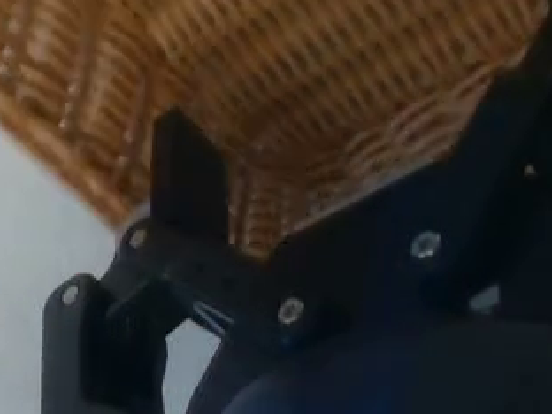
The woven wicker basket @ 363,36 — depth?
13.1 in
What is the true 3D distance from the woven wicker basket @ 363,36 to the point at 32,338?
8.6 in
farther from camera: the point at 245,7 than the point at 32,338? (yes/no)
no
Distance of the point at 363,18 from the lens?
12.9 in
